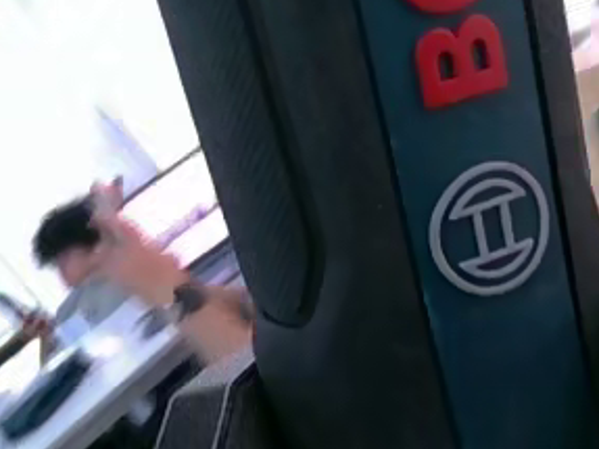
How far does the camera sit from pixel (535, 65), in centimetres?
6.7 centimetres
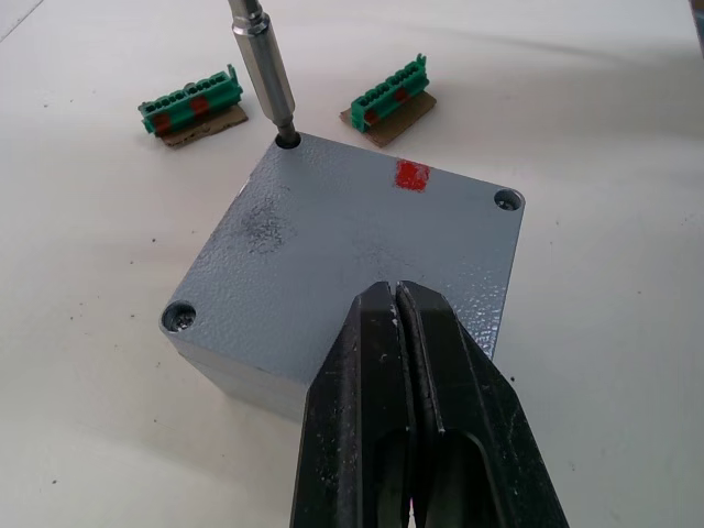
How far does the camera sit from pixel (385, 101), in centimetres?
20.1 centimetres
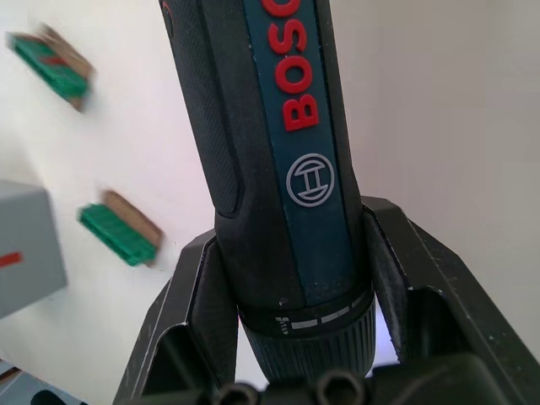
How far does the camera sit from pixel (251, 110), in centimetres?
6.3 centimetres
